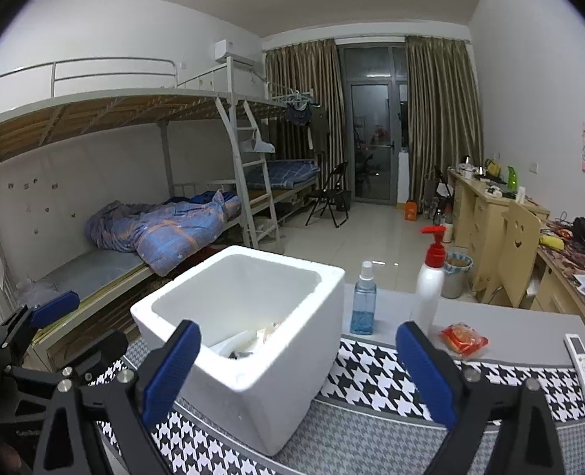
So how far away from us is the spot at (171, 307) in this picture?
The spot at (171, 307) sits about 253 millimetres away.
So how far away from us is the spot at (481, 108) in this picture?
The spot at (481, 108) sits about 2435 millimetres away.
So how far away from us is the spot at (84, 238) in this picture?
The spot at (84, 238) sits about 1594 millimetres away.
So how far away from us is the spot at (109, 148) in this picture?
The spot at (109, 148) sits about 1731 millimetres away.
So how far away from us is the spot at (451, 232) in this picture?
The spot at (451, 232) sits about 2353 millimetres away.
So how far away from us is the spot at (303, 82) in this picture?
The spot at (303, 82) sits about 3454 millimetres away.
